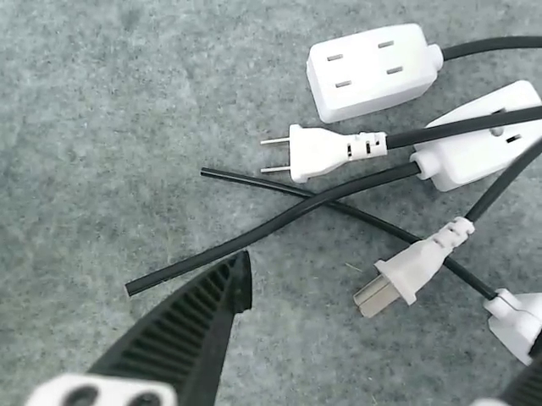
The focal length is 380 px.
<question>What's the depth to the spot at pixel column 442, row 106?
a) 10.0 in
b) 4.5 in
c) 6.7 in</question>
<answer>c</answer>
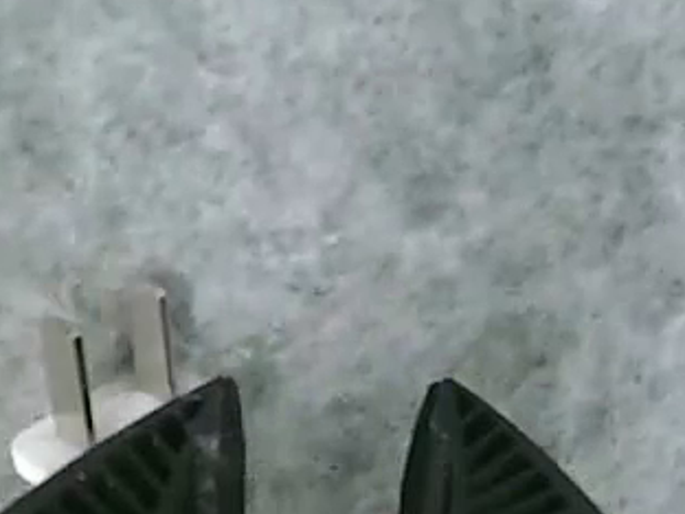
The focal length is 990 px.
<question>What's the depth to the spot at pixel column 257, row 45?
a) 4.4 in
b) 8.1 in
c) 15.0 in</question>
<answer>a</answer>
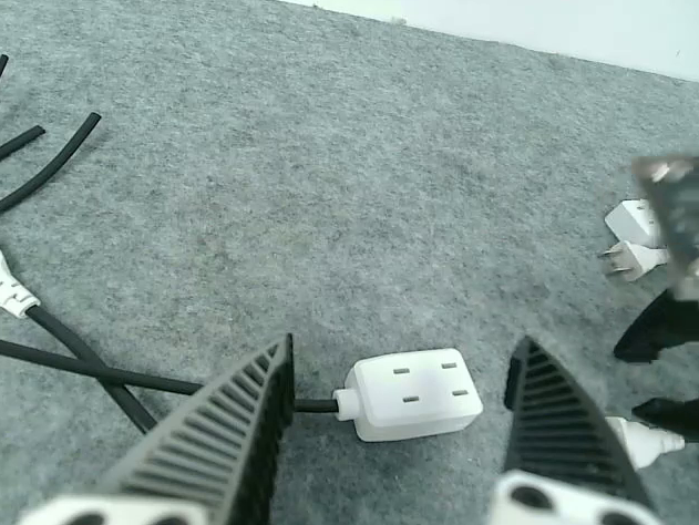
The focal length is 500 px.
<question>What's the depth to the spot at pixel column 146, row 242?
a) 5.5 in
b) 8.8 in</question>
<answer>b</answer>
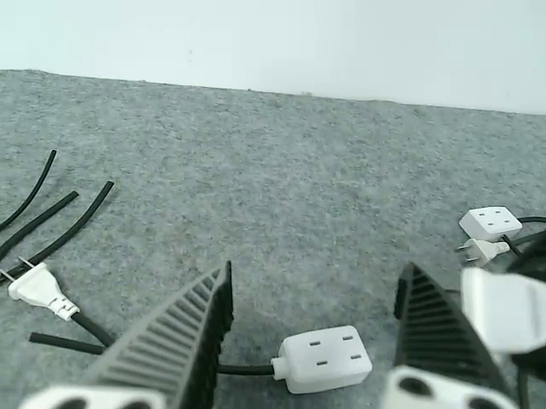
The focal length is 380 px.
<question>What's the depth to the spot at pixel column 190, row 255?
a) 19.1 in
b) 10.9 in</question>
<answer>b</answer>
